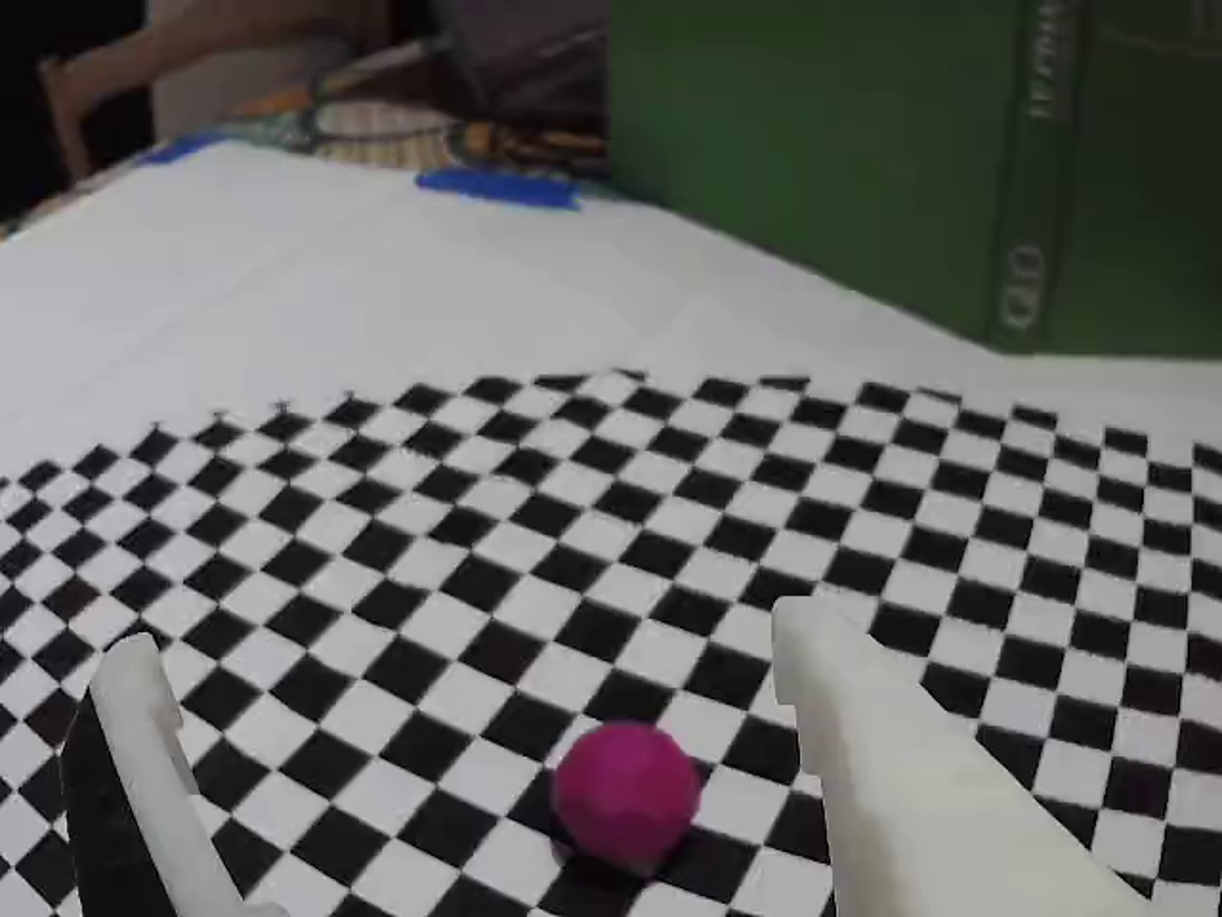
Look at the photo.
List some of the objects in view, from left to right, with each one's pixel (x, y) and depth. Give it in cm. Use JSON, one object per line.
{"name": "blue tape", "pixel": [176, 149], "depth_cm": 68.3}
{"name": "blue tape", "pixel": [522, 190], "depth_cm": 58.3}
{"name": "pink ball", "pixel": [627, 793], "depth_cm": 21.5}
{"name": "green book", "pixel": [1007, 174], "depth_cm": 39.8}

